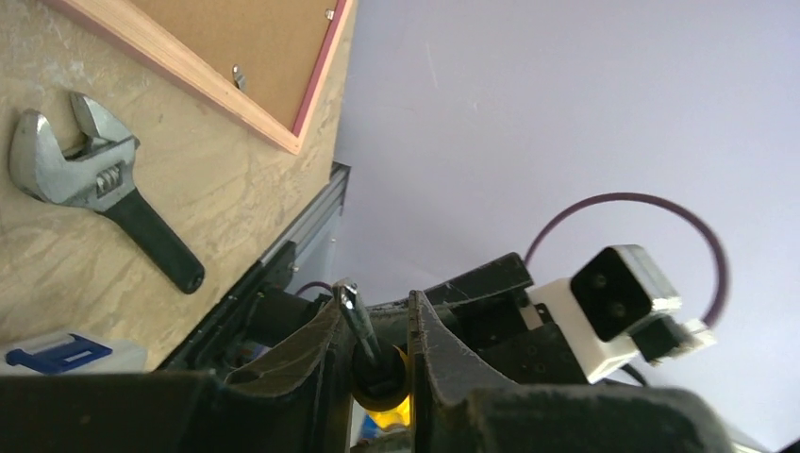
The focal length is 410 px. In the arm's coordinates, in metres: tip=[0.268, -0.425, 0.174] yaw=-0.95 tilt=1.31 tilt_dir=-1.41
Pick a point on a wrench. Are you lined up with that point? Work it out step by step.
Wrench: at (84, 179)
Where the gripper would land if it went straight down: (24, 185)
Gap right in the image ≈ 0.012 m
Gap up in the image ≈ -0.017 m
Image right, in the arm's axes = (cos(yaw), sin(yaw)) = (cos(-0.95), sin(-0.95)) = (0.582, -0.813)
Image up, in the arm's axes = (-sin(yaw), cos(yaw)) = (0.813, 0.582)
Move = gap right × image right + gap up × image up = 0.012 × (0.582, -0.813) + (-0.017) × (0.813, 0.582) = (-0.007, -0.020) m
Target = tip + move = (0.268, -0.425) + (-0.007, -0.020) = (0.261, -0.445) m
Length of the move = √((-0.007)² + (-0.020)²) = 0.021 m
Lined up (within 0.02 m)? 0.021 ≥ 0.02, so no
